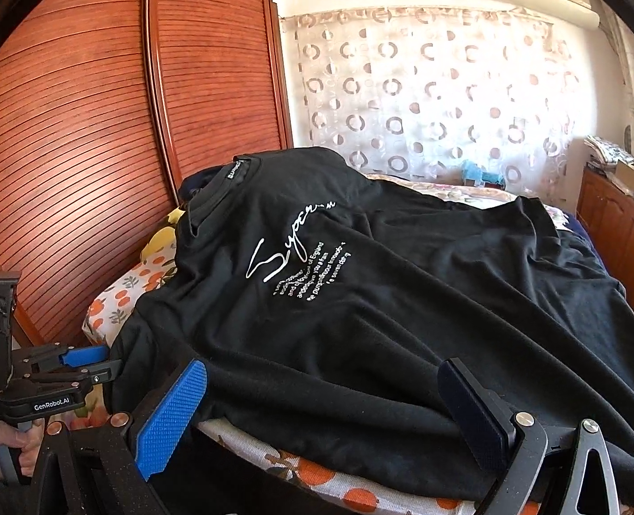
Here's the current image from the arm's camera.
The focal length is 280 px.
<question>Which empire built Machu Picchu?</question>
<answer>Machu Picchu was built by the Inca Empire.</answer>
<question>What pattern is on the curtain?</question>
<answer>The curtain has a pattern of rings and small squares.</answer>
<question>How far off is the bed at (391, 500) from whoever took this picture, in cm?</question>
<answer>roughly 11.0 cm</answer>
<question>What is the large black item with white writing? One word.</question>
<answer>Shirt</answer>
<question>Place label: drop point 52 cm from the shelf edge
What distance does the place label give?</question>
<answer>The place label gives 52 cm.</answer>
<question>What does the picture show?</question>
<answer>A black garment with white lettering is spread over a bed in a bedroom, with gripper jaws in the foreground.</answer>
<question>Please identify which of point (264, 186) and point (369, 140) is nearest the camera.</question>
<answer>point (264, 186)</answer>
